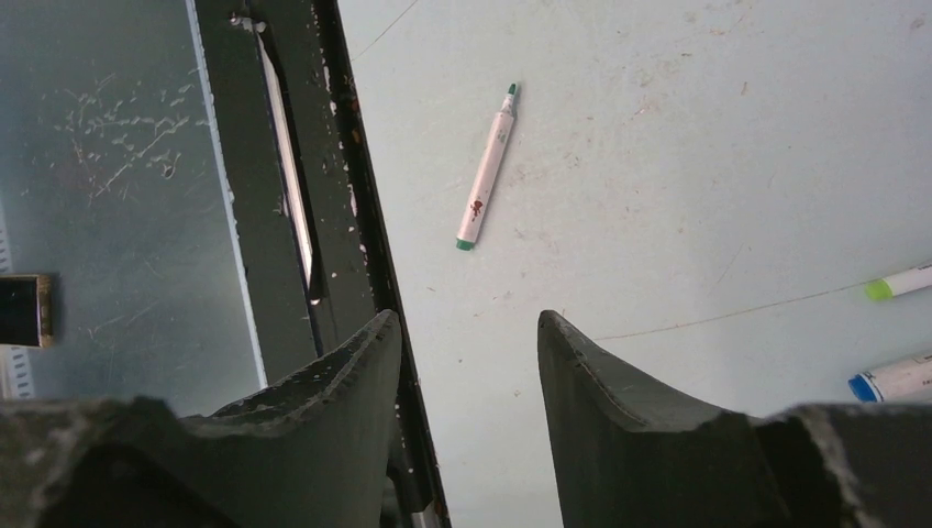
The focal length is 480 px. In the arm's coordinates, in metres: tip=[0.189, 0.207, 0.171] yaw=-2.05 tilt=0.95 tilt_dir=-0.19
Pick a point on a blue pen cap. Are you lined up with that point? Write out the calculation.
Blue pen cap: pixel (858, 384)
Where the gripper would land if lowered straight down: (567, 295)
Offset right in the picture ≈ 0.149 m
Offset up in the picture ≈ -0.044 m
Picture right, in the arm's axes = (cos(yaw), sin(yaw)) = (cos(-2.05), sin(-2.05)) = (-0.461, -0.887)
Picture up, in the arm's axes = (-sin(yaw), cos(yaw)) = (0.887, -0.461)
Move = offset right × picture right + offset up × picture up = 0.149 × (-0.461, -0.887) + (-0.044) × (0.887, -0.461) = (-0.108, -0.112) m
Target = tip + move = (0.189, 0.207) + (-0.108, -0.112) = (0.081, 0.095) m
Length of the move = √((-0.108)² + (-0.112)²) = 0.156 m
Lined up (within 0.02 m)? 0.156 ≥ 0.02, so no
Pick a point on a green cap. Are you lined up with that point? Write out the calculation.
Green cap: pixel (878, 290)
Where the gripper would land if lowered straight down: (567, 295)
Offset right in the picture ≈ 0.158 m
Offset up in the picture ≈ 0.003 m
Picture right, in the arm's axes = (cos(yaw), sin(yaw)) = (cos(-2.05), sin(-2.05)) = (-0.461, -0.887)
Picture up, in the arm's axes = (-sin(yaw), cos(yaw)) = (0.887, -0.461)
Move = offset right × picture right + offset up × picture up = 0.158 × (-0.461, -0.887) + 0.003 × (0.887, -0.461) = (-0.070, -0.142) m
Target = tip + move = (0.189, 0.207) + (-0.070, -0.142) = (0.119, 0.065) m
Length of the move = √((-0.070)² + (-0.142)²) = 0.158 m
Lined up (within 0.02 m)? 0.158 ≥ 0.02, so no
